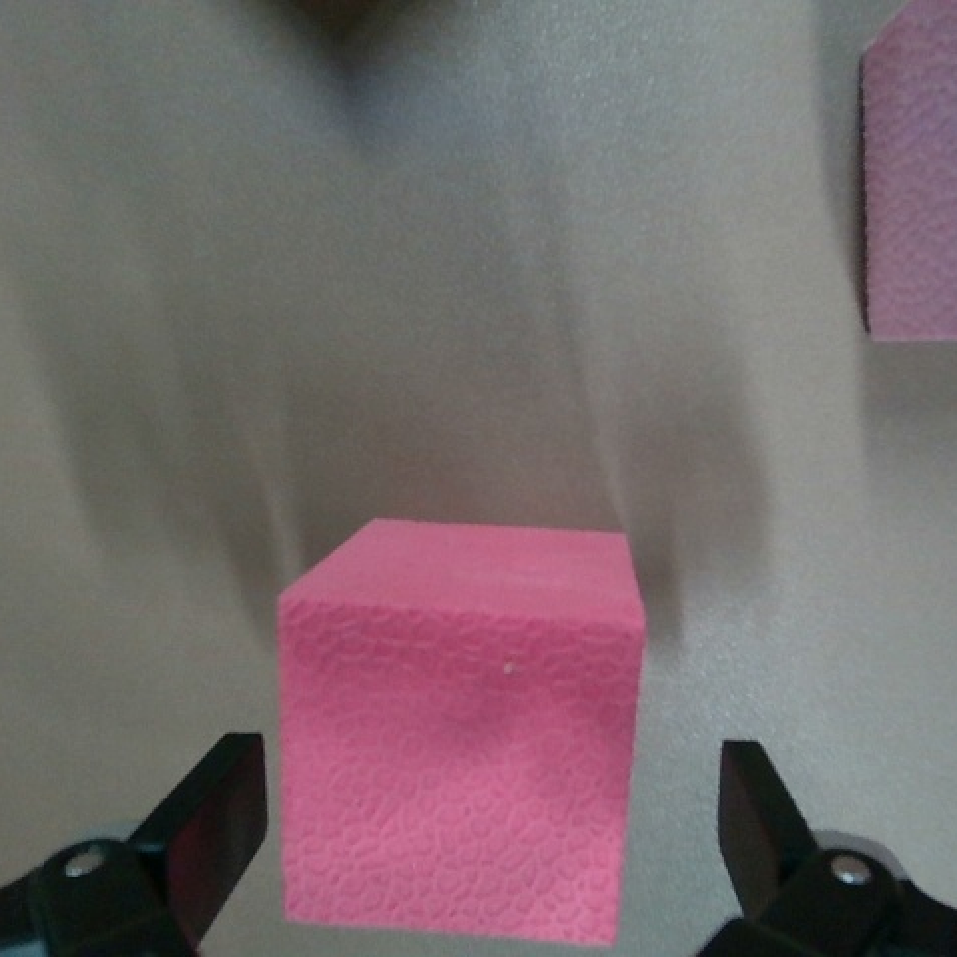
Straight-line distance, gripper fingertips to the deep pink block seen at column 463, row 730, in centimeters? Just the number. 4.5
